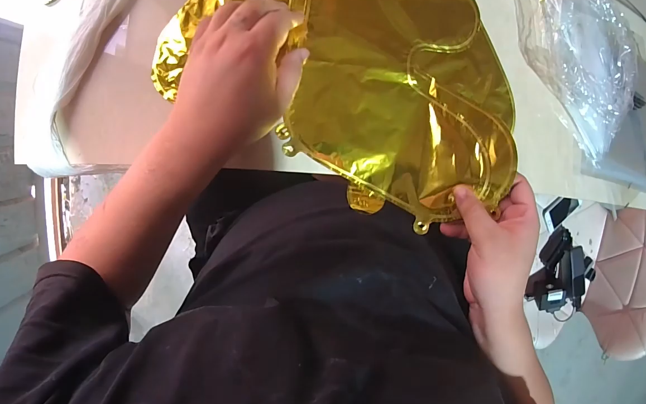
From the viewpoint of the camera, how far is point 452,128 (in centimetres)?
33.4

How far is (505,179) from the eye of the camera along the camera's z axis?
12.39 inches

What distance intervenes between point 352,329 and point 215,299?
0.446 ft

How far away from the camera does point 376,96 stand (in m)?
0.34

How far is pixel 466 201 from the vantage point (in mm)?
312

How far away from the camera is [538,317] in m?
0.75

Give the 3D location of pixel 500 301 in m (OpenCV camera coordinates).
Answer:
(0.174, 0.092, 0.287)

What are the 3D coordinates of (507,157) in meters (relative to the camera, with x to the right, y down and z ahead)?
(0.190, -0.045, 0.313)

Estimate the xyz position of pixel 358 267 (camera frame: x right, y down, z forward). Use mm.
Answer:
(33, 58, 303)

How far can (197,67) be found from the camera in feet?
0.84

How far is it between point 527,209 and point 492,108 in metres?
0.12

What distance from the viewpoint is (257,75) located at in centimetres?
25.3

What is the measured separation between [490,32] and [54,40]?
0.53 meters

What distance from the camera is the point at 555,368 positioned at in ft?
4.12

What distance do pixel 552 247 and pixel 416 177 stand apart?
64.5cm

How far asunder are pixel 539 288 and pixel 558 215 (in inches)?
16.59

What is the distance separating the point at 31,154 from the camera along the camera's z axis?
0.32 m

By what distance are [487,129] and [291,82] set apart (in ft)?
0.66
